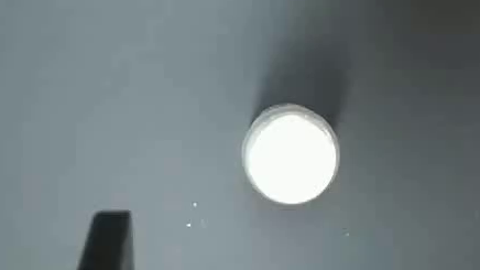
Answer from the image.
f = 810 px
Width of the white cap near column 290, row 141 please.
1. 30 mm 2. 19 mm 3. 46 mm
3. 46 mm
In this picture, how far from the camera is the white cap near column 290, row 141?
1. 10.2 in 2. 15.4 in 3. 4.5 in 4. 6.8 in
2. 15.4 in
